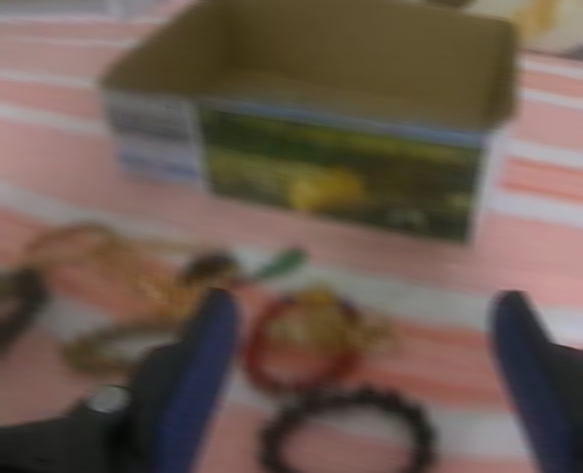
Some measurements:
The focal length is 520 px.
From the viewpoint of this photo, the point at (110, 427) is 7.6 centimeters away.
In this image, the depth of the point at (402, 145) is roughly 28.2 centimeters.
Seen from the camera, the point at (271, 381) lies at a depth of 25.5 centimeters.
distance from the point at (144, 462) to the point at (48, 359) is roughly 23.0 centimeters
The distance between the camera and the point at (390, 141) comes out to 28.4 centimeters.
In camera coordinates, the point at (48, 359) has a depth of 26.7 centimeters.
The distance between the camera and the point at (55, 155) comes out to 42.3 centimeters.
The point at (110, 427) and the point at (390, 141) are 24.0 centimeters apart.
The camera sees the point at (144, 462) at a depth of 7.2 centimeters.
